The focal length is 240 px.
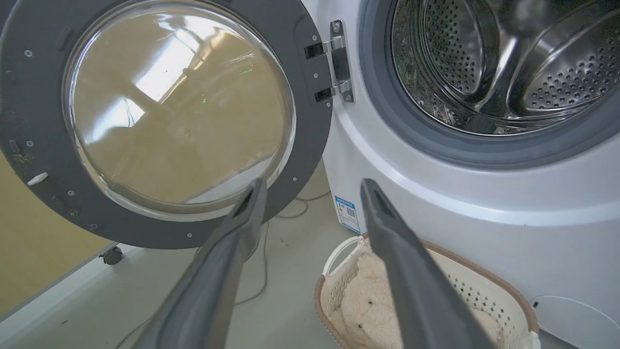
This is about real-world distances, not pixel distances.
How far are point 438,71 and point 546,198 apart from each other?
0.501 m

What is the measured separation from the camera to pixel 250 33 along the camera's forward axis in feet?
1.054

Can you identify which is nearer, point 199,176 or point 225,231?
point 225,231

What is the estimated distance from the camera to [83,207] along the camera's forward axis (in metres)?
0.323

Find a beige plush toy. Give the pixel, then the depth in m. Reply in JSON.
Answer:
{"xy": [363, 300], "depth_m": 0.401}

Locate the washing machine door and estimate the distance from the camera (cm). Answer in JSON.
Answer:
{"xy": [179, 112], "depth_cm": 32.1}

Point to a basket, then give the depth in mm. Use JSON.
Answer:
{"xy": [488, 305], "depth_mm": 384}

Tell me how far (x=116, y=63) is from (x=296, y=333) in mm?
583

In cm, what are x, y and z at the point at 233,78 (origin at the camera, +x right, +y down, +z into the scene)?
(-10.5, -13.3, 32.9)

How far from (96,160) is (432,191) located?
0.524 meters

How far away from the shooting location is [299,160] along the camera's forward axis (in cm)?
44.3

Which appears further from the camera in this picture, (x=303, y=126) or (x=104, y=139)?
(x=303, y=126)

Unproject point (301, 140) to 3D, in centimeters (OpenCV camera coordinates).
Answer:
(-1.4, -6.0, 43.0)

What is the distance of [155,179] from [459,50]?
0.751 m

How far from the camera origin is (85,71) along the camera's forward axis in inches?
10.56

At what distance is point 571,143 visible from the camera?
0.834 ft

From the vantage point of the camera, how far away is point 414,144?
16.05 inches

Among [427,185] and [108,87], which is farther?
[427,185]

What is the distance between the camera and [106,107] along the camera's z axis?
0.950 ft

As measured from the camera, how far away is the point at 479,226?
1.228 feet
